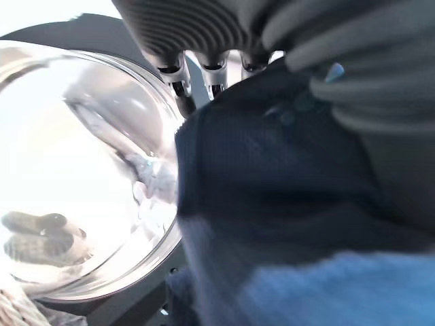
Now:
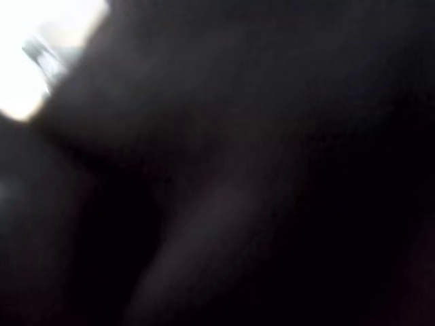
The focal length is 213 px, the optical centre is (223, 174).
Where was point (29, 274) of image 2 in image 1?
on the gripper
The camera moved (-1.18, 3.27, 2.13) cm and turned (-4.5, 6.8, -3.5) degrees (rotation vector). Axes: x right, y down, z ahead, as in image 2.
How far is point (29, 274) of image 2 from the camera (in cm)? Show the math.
Same point in image 1: it moves with the camera, so can't triangulate
Depth by eye ≈ 5.0 cm
